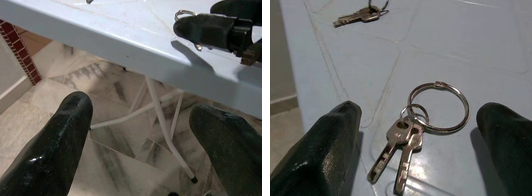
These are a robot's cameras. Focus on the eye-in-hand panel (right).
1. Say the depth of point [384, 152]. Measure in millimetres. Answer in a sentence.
Point [384, 152] has a depth from the camera of 102mm.
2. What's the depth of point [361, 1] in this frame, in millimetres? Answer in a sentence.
Along the camera's viewing axis, point [361, 1] is 217mm out.
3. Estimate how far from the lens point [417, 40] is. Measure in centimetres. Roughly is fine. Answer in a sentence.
The depth of point [417, 40] is 17cm.
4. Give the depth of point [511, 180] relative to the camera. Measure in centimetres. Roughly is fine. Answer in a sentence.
The distance from the camera to point [511, 180] is 7cm.
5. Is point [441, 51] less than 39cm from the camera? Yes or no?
Yes
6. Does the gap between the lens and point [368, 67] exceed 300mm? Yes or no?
No
